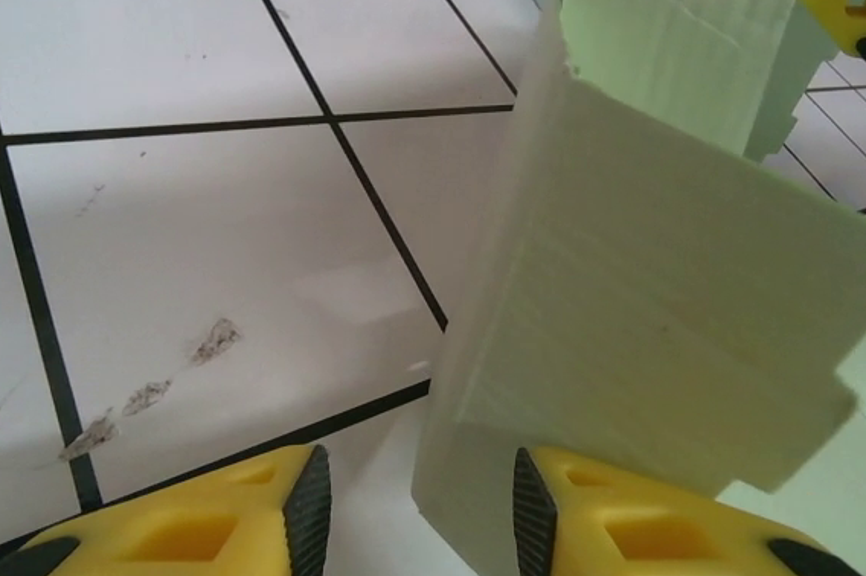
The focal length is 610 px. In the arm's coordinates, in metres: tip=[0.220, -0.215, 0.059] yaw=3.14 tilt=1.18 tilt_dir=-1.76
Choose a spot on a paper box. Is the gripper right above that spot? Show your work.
Paper box: pixel (668, 311)
Going straight down, the gripper lands at: (319, 549)
Gap right in the image ≈ 0.011 m
Gap up in the image ≈ 0.006 m
Image right, in the arm's axes = (cos(yaw), sin(yaw)) = (cos(3.14), sin(3.14)) = (-1.000, 0.002)
Image up, in the arm's axes = (-sin(yaw), cos(yaw)) = (-0.002, -1.000)
Move = gap right × image right + gap up × image up = 0.011 × (-1.000, 0.002) + 0.006 × (-0.002, -1.000) = (-0.011, -0.006) m
Goal = tip + move = (0.220, -0.215) + (-0.011, -0.006) = (0.209, -0.221) m
Distance to move = √((-0.011)² + (-0.006)²) = 0.013 m
Lined up (within 0.02 m)? 0.013 < 0.02, so yes
